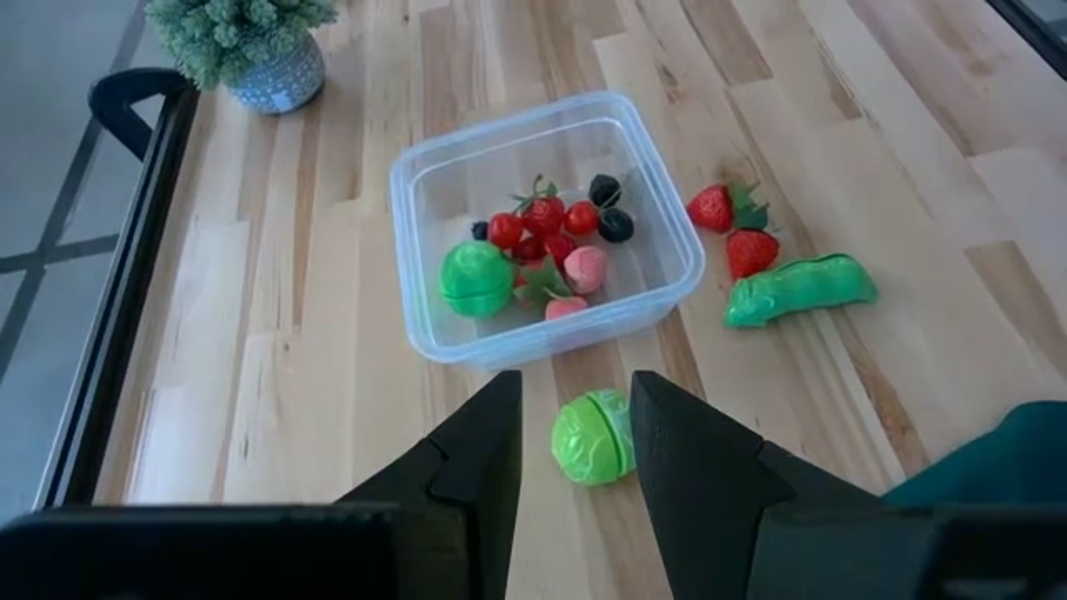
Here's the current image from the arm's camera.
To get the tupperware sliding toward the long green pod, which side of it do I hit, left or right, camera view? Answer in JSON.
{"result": "left"}
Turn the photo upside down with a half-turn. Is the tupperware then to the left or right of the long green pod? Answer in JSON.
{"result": "right"}
